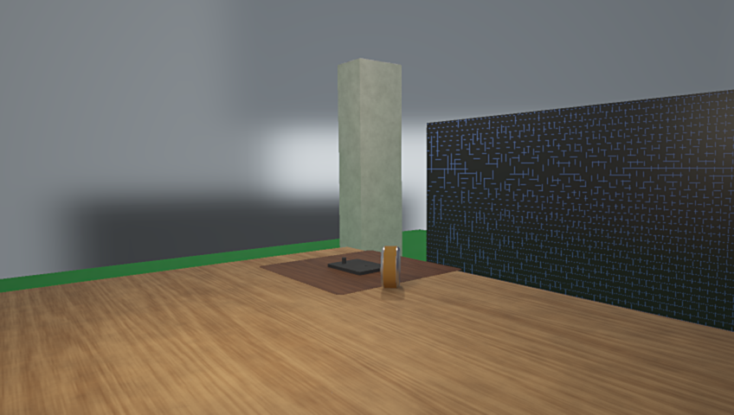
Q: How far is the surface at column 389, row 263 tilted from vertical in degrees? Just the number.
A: 22
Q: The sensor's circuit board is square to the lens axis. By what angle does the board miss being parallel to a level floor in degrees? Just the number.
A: 85
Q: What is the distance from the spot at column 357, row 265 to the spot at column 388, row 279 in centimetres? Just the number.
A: 23
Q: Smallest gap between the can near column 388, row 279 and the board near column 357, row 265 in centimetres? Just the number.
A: 9
